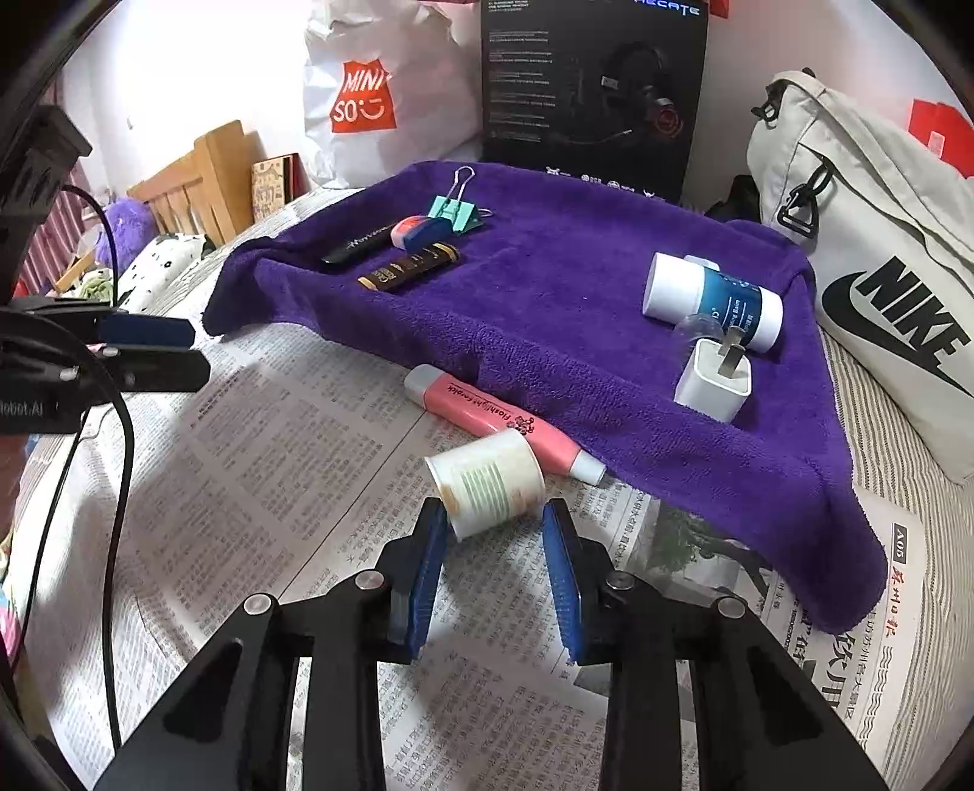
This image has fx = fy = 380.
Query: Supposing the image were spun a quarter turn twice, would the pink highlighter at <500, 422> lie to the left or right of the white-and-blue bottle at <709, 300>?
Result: Right.
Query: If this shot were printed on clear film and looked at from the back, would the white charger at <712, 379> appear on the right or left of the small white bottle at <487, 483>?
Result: Left.
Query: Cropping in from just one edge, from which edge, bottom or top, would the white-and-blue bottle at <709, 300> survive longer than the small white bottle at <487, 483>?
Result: Bottom.
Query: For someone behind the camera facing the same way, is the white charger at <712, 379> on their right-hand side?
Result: Yes.
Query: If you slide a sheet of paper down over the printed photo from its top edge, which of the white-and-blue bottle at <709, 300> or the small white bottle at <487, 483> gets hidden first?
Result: The white-and-blue bottle.
